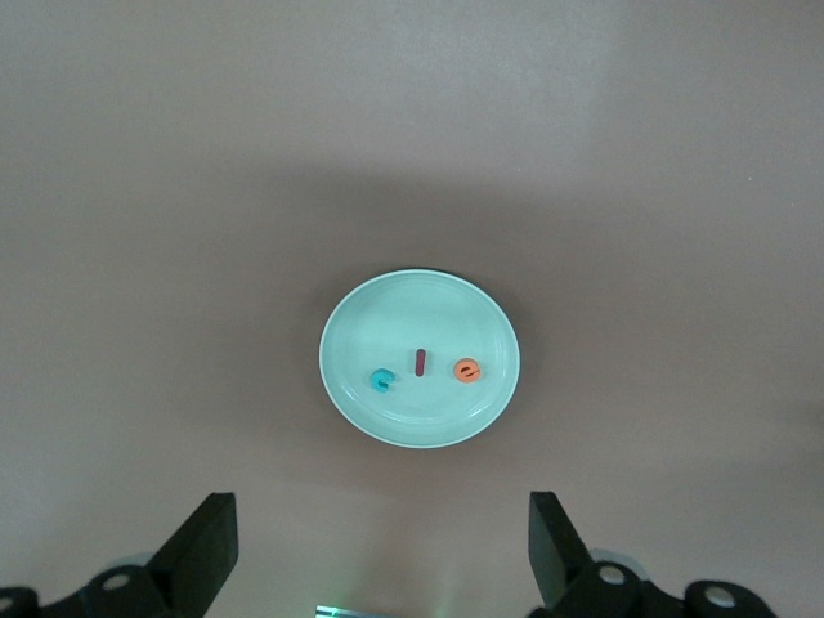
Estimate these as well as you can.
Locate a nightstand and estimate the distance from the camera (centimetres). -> I don't see the nightstand anywhere in the frame.
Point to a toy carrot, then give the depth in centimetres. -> I don't see the toy carrot anywhere in the frame.
Give the pixel coordinates of a green plate. -> <421, 328>
